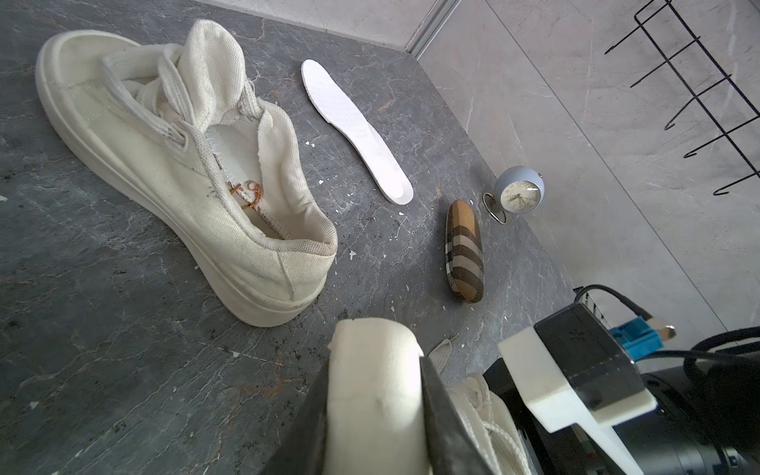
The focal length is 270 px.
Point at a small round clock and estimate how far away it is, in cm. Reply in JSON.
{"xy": [518, 192], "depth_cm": 51.7}
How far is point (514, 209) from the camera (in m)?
0.54
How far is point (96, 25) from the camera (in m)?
0.24
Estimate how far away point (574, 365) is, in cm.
11.3
